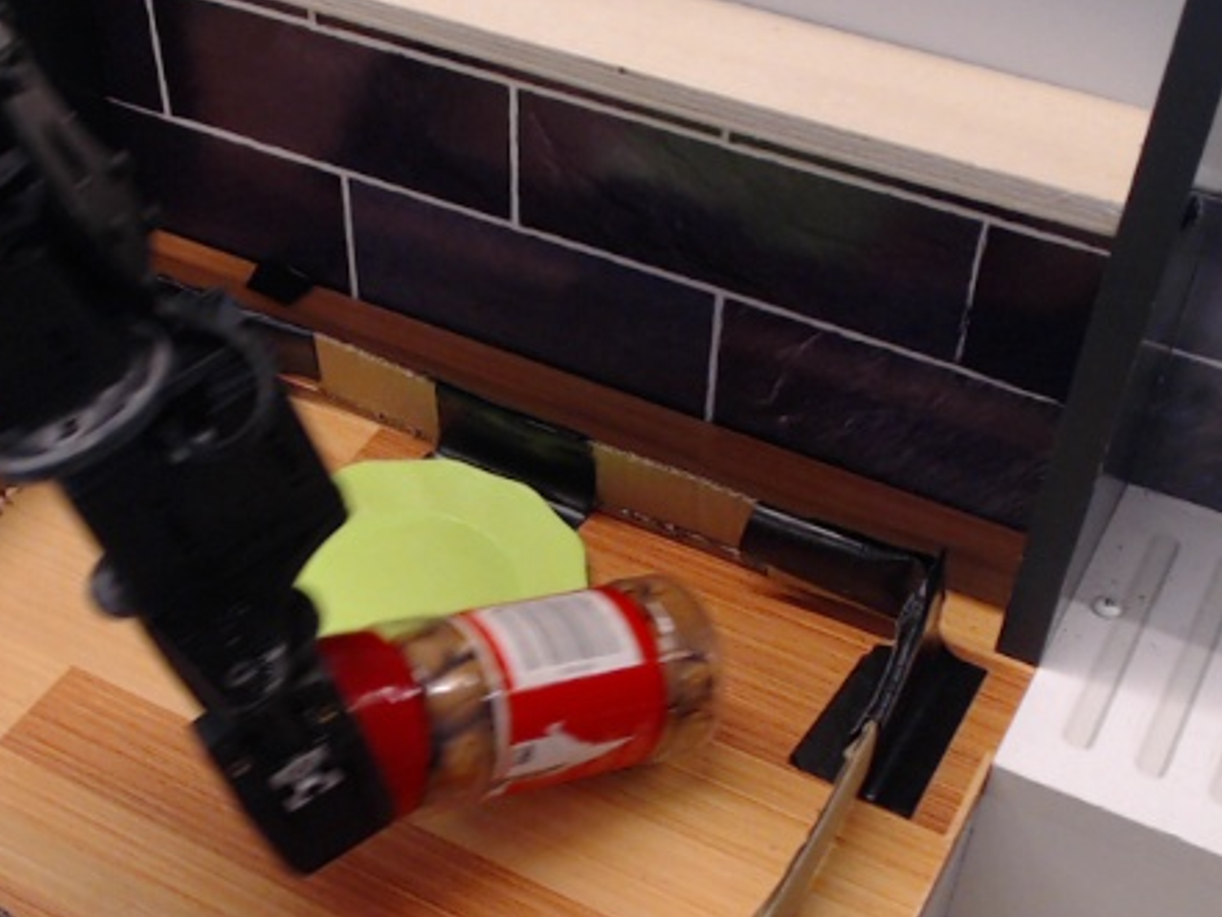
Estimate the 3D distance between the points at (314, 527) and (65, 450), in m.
0.054
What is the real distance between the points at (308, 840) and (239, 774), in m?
0.033
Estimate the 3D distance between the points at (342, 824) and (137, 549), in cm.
7.4
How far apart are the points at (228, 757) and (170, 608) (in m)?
0.032
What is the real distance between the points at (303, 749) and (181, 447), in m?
0.060
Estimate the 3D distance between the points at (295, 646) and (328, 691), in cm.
7.4
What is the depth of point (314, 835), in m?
0.348
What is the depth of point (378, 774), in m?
0.338
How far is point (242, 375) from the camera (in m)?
0.310
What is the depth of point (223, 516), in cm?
32.2
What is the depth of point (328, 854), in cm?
35.2
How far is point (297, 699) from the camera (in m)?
0.318
